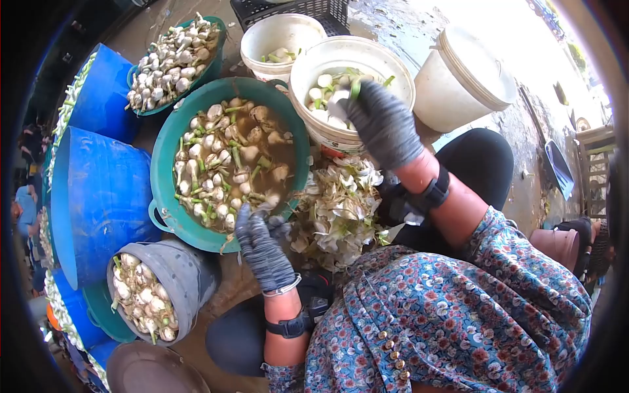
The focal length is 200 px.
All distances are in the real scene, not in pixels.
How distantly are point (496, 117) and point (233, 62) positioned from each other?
4.346 ft

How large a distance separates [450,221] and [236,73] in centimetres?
88.3

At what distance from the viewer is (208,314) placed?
0.691 metres

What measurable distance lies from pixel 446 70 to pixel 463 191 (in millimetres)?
403

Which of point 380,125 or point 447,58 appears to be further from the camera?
point 447,58

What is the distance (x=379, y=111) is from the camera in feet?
0.715

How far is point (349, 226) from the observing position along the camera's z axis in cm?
53.9

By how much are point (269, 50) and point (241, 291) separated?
0.915m

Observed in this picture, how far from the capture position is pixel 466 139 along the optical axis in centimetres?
29.0

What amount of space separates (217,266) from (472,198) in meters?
0.777

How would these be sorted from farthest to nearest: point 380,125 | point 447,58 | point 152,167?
point 152,167 → point 447,58 → point 380,125

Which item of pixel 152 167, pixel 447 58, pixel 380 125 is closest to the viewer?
pixel 380 125

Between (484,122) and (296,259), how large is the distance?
1.071 metres

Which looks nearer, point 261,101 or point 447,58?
point 447,58

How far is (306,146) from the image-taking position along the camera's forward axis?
525 mm

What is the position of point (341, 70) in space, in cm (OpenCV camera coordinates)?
(7.9, -39.8, 52.1)

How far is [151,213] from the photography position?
46.9 centimetres

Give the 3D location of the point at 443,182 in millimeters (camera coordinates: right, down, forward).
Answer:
(175, -25, 236)

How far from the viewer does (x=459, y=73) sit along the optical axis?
349 mm

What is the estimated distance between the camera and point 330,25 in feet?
2.166

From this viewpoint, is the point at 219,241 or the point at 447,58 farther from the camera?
the point at 219,241

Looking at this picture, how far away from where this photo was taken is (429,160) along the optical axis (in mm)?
244

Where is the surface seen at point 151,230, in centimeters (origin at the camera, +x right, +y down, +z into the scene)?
(-63.9, 11.7, 58.3)
